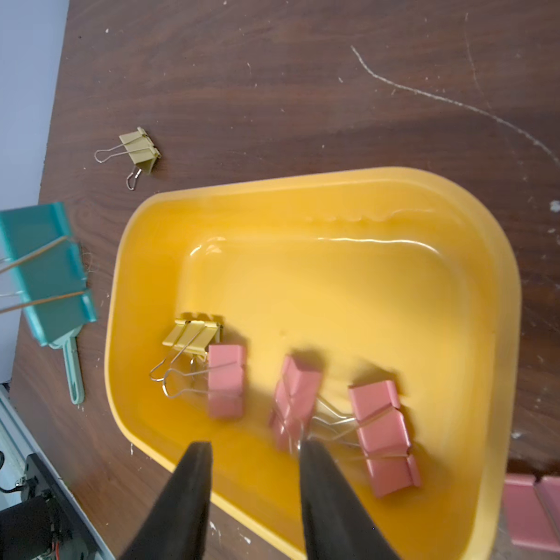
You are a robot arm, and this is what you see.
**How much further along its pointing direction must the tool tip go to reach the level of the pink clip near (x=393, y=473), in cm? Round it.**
Looks like 5 centimeters.

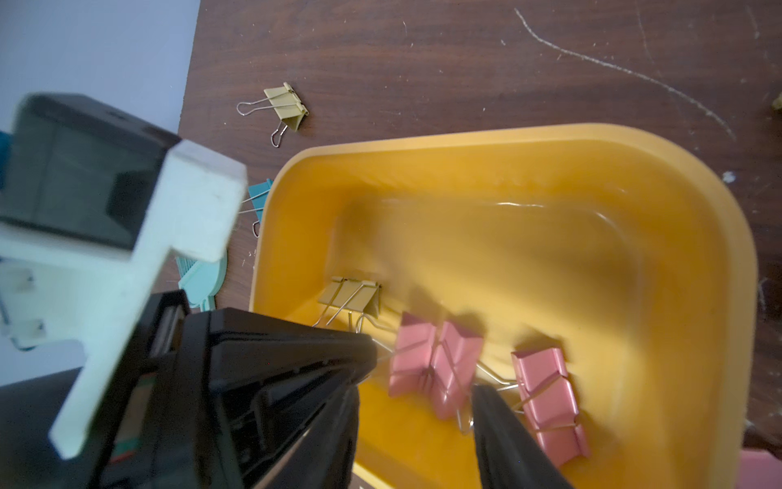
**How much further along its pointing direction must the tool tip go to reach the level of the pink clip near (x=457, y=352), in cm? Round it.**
Looks like 6 centimeters.

